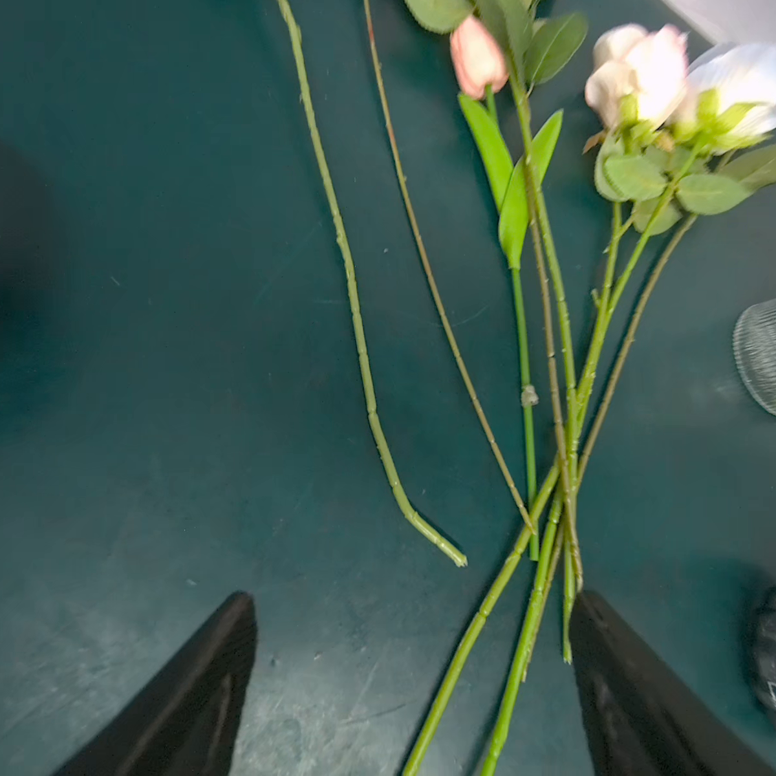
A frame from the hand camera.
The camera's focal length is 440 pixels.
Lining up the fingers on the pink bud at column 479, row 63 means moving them 4.4 cm to the right and 13.0 cm up.
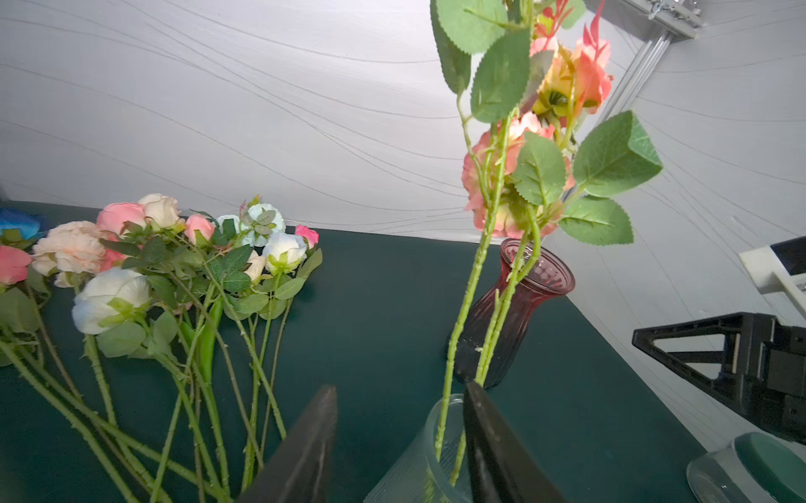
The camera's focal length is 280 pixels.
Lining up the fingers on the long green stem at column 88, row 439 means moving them 30.5 cm to the left and 19.8 cm down.
